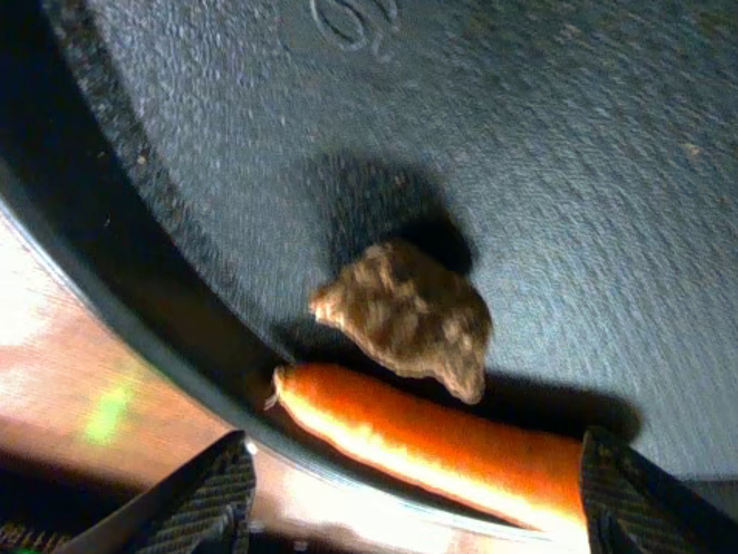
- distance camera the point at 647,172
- about 10.4 centimetres
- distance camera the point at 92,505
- about 23.3 centimetres
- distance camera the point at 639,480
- about 6.8 centimetres
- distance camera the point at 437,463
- about 14.6 centimetres
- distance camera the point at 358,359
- about 15.0 centimetres
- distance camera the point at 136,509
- about 6.9 centimetres
